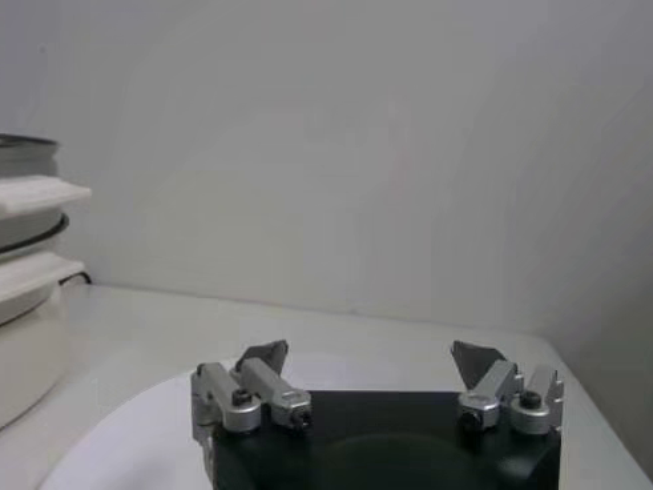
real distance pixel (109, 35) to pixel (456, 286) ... 570mm
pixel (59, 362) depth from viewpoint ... 416mm
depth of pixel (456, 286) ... 591mm
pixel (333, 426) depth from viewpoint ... 145mm
